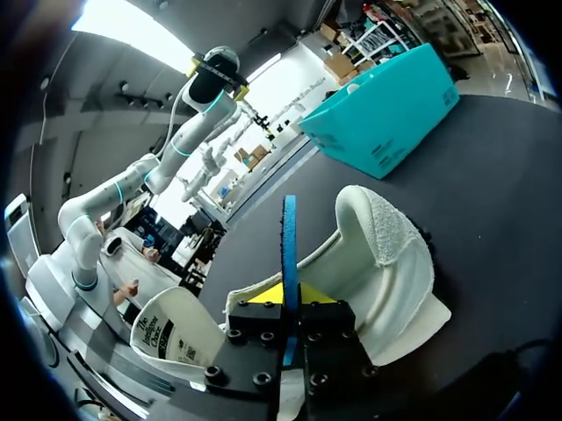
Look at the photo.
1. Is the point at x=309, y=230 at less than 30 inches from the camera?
Yes
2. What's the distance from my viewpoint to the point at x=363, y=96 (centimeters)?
20.9 centimeters
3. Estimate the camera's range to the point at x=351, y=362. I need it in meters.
0.049 meters
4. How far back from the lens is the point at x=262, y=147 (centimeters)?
403.9 centimeters
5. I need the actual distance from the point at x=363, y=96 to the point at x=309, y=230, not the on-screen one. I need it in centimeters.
24.5 centimeters
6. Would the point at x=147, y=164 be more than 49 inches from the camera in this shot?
No
